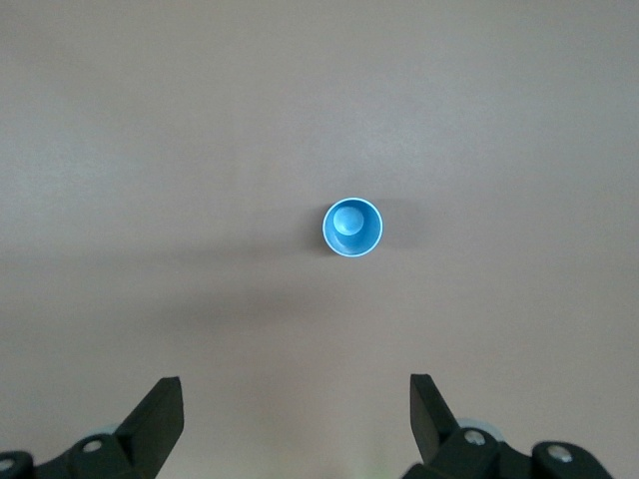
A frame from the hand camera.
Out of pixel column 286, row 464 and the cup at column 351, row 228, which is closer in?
the cup at column 351, row 228

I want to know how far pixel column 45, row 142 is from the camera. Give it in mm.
About 604 mm from the camera.

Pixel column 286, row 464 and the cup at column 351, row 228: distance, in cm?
It's about 44.1 cm.

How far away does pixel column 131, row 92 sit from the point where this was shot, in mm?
589 mm, roughly.

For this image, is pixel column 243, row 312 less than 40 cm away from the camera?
nope

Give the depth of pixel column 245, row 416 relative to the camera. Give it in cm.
Close to 66.9 cm.

